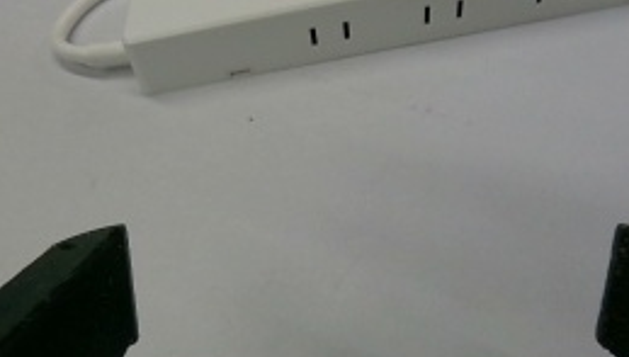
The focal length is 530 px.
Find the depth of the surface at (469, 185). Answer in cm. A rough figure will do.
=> 16cm
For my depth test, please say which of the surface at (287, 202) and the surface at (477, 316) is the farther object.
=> the surface at (287, 202)
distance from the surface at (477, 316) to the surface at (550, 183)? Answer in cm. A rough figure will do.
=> 5cm
